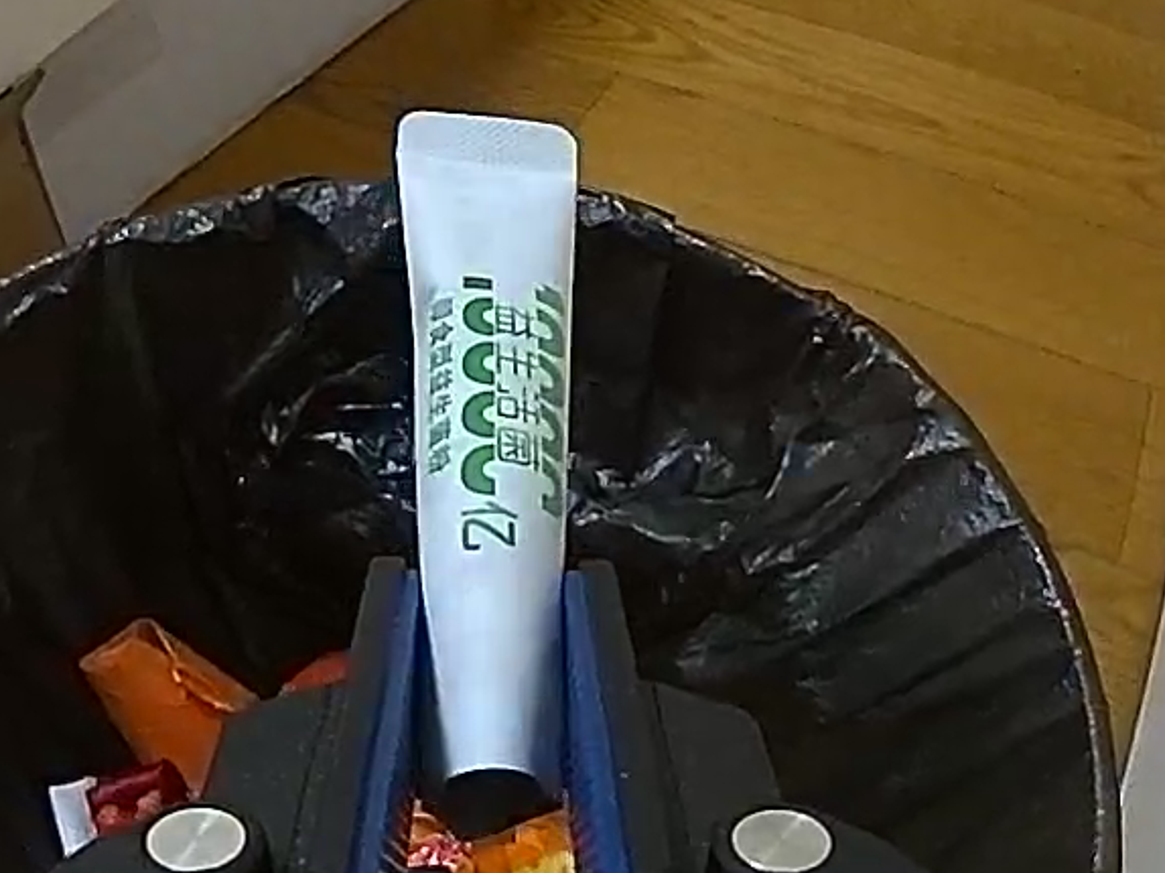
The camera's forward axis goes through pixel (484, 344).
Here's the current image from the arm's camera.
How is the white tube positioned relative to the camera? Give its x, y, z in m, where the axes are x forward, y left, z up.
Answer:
(0.158, 0.001, 0.013)
